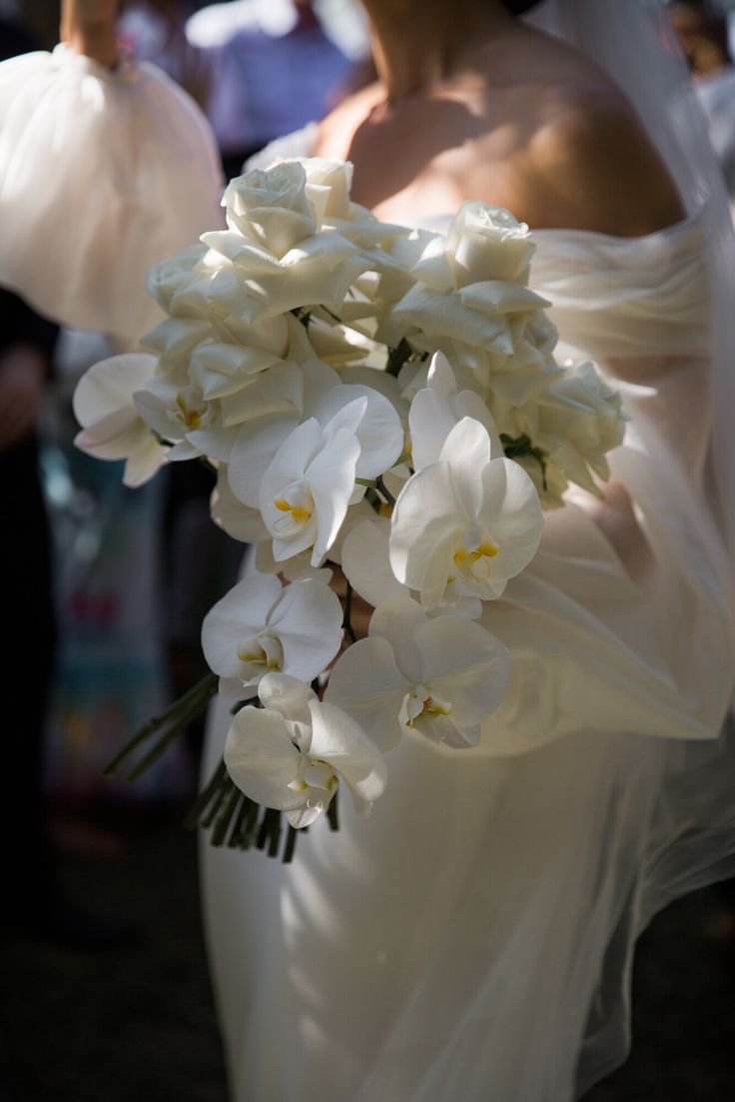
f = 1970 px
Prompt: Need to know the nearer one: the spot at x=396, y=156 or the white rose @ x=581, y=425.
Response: The white rose @ x=581, y=425.

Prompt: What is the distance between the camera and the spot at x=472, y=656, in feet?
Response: Approximately 3.9 ft.

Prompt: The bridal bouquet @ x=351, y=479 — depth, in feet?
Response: About 3.8 ft.

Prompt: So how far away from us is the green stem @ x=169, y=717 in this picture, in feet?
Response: About 4.6 ft.

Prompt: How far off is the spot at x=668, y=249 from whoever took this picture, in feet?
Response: 5.0 ft, roughly.

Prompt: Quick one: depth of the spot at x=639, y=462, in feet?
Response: Around 4.9 ft.

